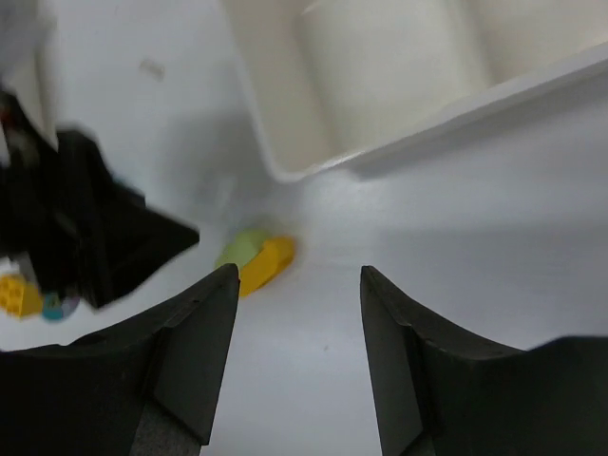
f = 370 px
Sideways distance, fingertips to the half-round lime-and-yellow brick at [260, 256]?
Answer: 34 millimetres to the left or so.
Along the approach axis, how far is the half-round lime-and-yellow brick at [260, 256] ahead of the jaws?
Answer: 83 millimetres ahead.
